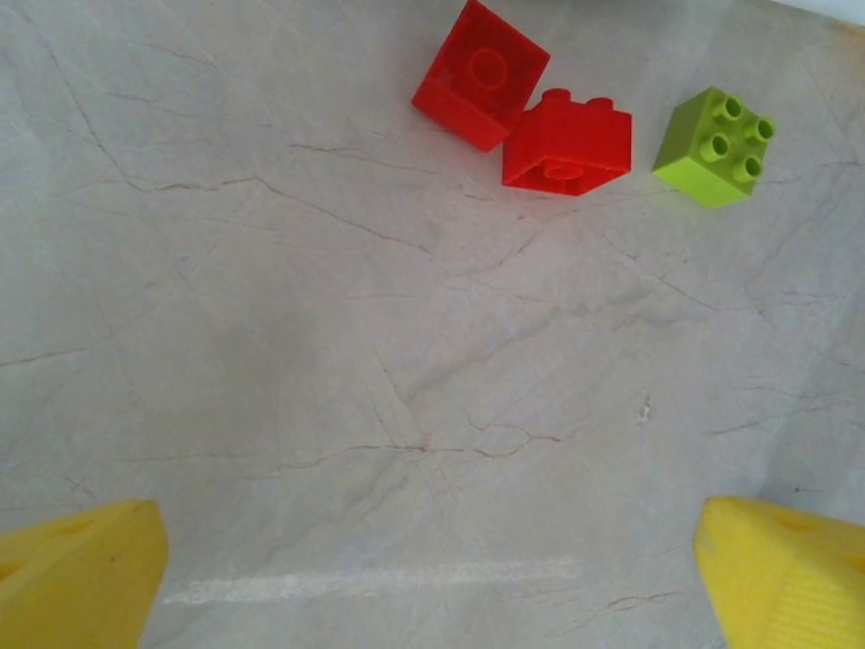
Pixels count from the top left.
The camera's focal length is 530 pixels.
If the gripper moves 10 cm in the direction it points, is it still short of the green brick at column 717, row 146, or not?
Yes

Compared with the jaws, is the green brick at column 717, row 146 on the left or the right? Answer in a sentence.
The lateral correction needed for the green brick at column 717, row 146 is to the right.

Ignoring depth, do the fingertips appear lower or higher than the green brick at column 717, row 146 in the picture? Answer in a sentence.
In the picture, the fingertips appear lower than the green brick at column 717, row 146.

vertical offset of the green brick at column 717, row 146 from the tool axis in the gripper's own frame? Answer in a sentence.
The gripper's vertical error to the green brick at column 717, row 146, expressed in its own frame, is 4.7 cm up.

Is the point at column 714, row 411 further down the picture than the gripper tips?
No.

